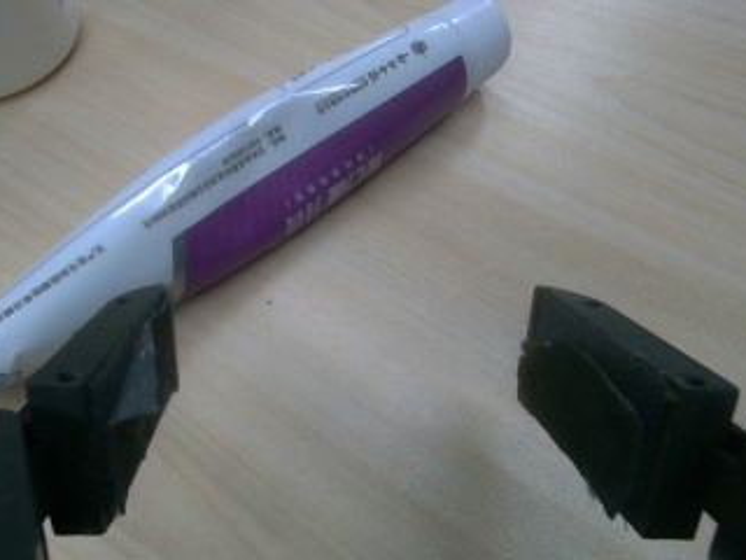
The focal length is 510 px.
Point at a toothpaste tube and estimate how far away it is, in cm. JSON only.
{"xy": [245, 183], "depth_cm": 13.4}
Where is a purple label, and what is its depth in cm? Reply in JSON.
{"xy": [287, 199], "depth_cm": 14.0}
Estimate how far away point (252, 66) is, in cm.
19.2
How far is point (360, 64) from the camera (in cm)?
14.3
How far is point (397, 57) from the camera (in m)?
0.145
